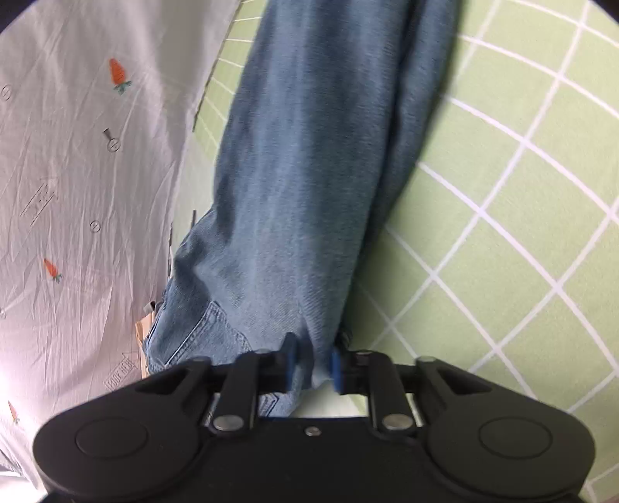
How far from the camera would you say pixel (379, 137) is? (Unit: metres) 0.131 m
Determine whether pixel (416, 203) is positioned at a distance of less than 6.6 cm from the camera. No
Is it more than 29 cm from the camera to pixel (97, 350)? Yes
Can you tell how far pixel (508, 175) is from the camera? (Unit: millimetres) 102 mm
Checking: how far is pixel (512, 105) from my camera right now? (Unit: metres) 0.088 m
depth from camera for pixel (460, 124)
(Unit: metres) 0.114 m
